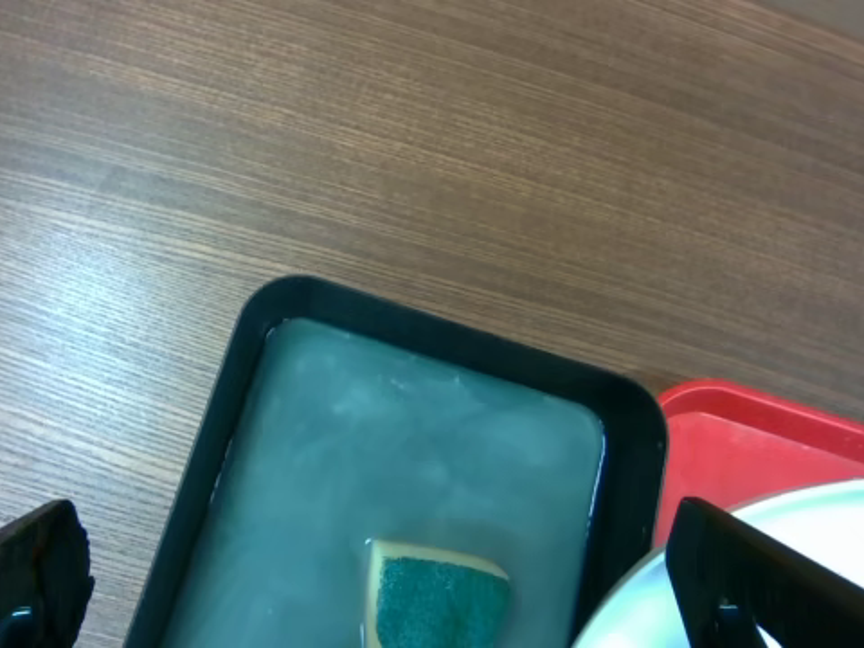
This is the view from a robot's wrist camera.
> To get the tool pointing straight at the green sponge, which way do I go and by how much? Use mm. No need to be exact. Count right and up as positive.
[23, -124]
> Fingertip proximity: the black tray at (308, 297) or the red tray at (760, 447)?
black tray
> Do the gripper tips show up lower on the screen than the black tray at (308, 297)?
yes
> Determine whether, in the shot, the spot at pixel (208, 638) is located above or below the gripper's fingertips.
below
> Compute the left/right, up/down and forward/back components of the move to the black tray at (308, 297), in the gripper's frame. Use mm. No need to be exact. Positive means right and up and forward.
[-30, -29, 163]
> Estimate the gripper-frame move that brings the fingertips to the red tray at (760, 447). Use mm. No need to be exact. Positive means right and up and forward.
[191, -110, 163]
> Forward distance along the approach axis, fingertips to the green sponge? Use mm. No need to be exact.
90
